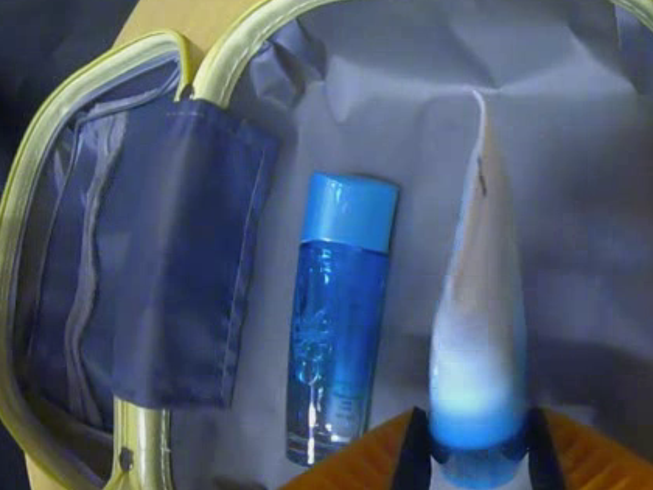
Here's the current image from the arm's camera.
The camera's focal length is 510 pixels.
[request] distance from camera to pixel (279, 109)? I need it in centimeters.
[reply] 25.1 cm.
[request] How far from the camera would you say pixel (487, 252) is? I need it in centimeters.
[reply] 12.2 cm.
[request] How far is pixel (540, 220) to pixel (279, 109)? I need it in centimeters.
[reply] 14.6 cm.
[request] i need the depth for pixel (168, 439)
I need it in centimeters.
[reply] 20.2 cm.
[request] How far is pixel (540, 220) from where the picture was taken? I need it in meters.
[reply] 0.182 m.
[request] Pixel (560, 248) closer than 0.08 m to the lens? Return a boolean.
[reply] False
